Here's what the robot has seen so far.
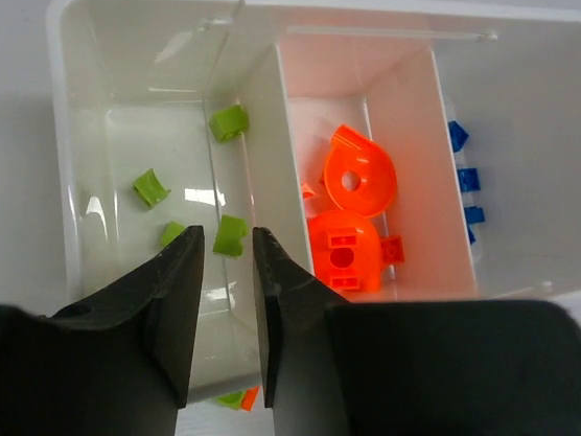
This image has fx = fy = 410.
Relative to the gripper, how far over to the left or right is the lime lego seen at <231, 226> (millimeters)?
Left 4 millimetres.
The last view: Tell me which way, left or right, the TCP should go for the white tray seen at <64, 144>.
Left.
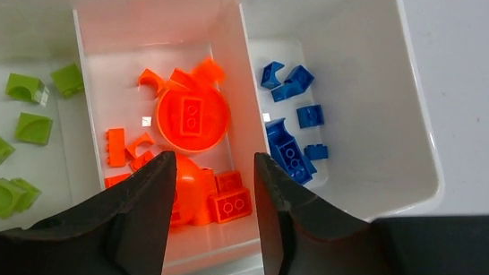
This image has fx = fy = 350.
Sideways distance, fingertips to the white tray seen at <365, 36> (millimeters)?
Right 90 millimetres.
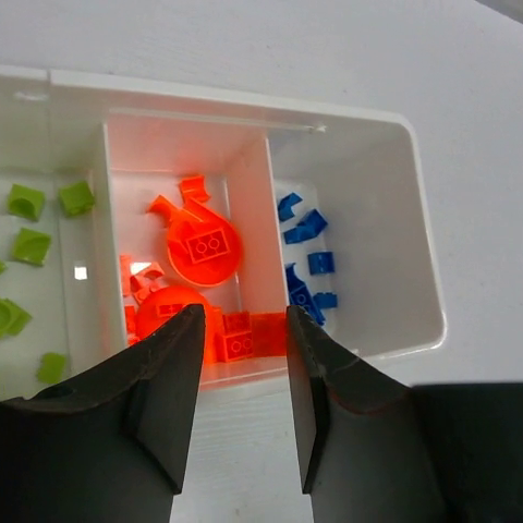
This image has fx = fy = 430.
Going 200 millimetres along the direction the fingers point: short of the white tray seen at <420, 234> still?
No.
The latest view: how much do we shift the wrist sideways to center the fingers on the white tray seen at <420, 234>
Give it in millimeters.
Right 97 millimetres.
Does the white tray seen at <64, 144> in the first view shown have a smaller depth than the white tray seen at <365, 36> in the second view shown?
Yes.
